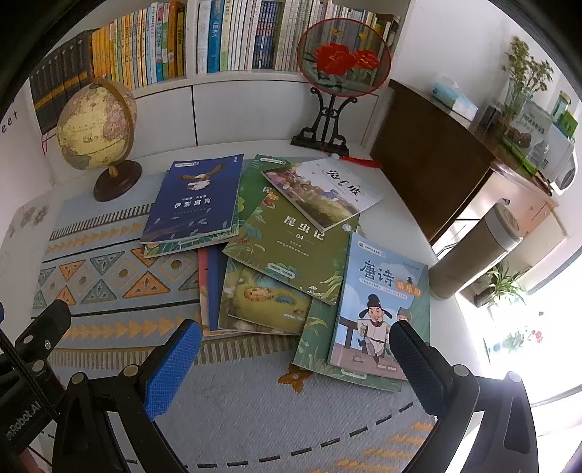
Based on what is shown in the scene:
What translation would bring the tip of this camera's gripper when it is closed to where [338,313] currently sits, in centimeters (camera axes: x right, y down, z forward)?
(5.7, 3.6, 15.1)

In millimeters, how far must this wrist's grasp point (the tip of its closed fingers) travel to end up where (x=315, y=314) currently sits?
155

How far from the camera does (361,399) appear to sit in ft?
0.803

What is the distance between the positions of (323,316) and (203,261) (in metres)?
0.190

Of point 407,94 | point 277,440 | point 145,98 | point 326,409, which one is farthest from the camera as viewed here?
point 407,94

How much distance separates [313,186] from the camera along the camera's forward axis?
410 millimetres

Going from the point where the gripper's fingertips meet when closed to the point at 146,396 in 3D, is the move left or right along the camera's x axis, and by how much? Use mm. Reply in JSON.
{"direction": "left", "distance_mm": 52}

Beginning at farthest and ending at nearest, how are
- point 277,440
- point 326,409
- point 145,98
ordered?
point 145,98 > point 326,409 > point 277,440

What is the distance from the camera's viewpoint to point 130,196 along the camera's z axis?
370 millimetres

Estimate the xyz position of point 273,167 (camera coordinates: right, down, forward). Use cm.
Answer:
(-4.2, -18.6, 43.6)

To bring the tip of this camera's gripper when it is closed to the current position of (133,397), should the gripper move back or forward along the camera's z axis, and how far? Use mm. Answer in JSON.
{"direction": "back", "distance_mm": 81}

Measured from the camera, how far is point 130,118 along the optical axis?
0.263m

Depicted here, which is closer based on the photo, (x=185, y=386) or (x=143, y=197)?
(x=185, y=386)

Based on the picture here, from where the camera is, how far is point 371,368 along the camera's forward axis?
0.826ft

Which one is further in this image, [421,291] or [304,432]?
[421,291]

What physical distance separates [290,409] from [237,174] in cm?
38.9

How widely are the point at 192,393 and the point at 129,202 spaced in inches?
14.97

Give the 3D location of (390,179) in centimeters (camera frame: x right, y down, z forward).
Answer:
(26.8, -21.8, 55.7)

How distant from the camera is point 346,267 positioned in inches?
12.65

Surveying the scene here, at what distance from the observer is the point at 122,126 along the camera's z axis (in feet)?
0.848

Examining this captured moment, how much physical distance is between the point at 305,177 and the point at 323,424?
41.6 cm

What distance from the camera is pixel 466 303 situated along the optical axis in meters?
1.223

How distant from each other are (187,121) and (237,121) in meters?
0.127

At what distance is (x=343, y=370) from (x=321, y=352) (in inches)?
1.53

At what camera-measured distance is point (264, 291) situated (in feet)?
0.949

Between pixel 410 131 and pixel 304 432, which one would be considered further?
pixel 410 131

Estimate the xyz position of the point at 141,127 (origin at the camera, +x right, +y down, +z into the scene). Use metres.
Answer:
(-0.374, -0.319, 0.386)
